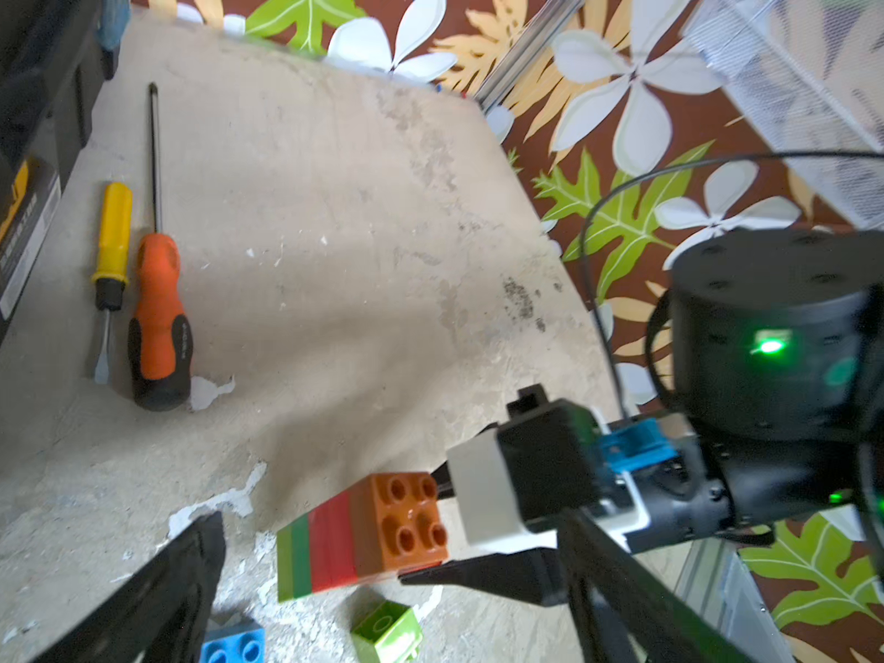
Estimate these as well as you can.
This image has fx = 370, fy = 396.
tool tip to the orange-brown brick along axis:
2.8 cm
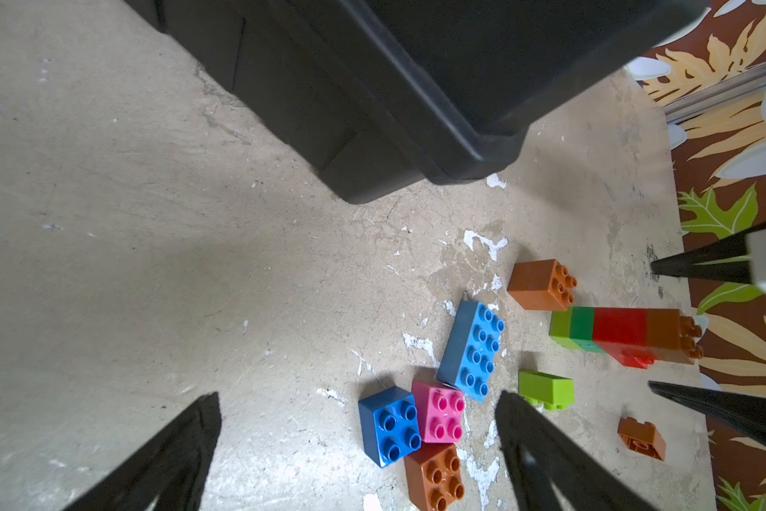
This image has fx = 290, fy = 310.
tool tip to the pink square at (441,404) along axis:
6.9 cm
